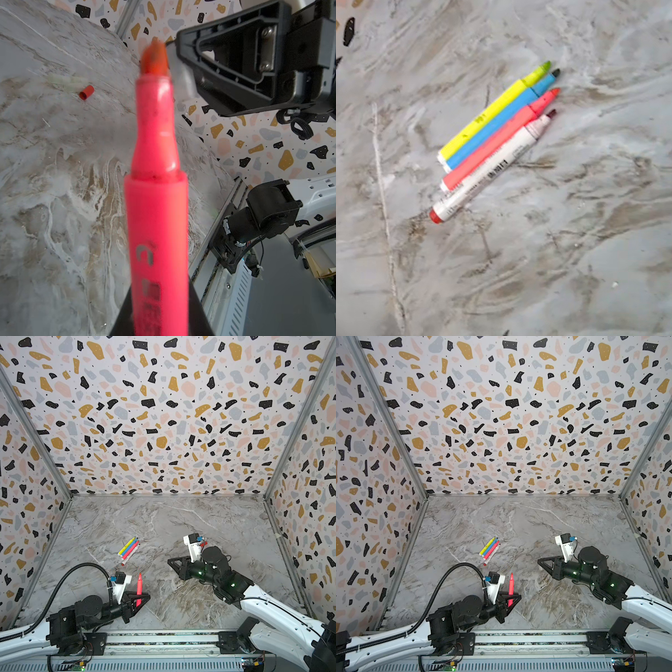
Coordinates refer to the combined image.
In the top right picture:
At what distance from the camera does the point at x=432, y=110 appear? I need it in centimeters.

48.2 cm.

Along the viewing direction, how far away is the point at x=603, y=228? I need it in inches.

12.7 in.

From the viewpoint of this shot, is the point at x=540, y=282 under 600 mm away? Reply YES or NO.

YES.

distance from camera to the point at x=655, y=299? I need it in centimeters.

28.7 cm.

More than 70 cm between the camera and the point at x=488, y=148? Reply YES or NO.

NO.

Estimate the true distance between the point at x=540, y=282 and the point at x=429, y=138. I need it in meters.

0.201 m.

